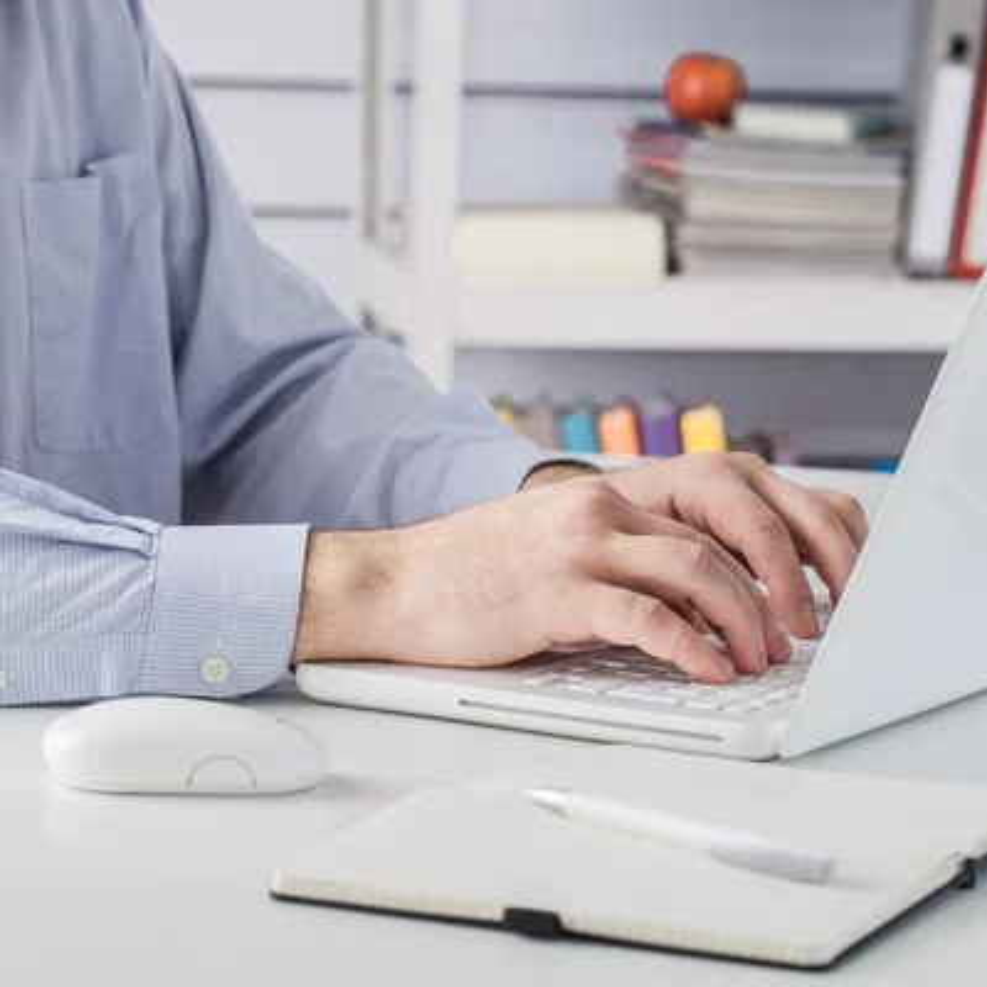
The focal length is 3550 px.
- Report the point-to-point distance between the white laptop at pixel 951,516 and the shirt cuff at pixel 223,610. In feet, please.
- 1.2 feet.
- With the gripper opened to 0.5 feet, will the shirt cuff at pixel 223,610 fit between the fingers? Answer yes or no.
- Yes.
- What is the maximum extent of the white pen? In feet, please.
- 0.4 feet.
